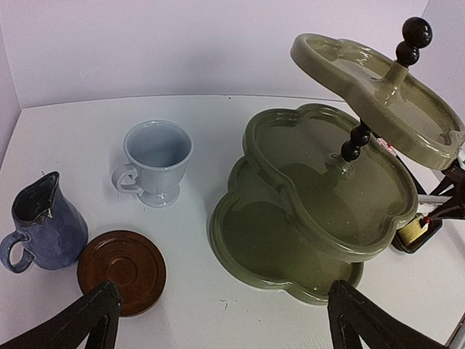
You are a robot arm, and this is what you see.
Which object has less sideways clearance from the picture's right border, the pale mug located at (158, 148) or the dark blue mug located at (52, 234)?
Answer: the pale mug
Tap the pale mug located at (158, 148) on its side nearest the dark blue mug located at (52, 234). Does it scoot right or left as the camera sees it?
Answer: right
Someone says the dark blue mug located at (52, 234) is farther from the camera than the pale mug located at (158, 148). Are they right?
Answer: no
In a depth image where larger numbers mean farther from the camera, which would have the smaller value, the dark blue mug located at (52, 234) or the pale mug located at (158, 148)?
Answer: the dark blue mug
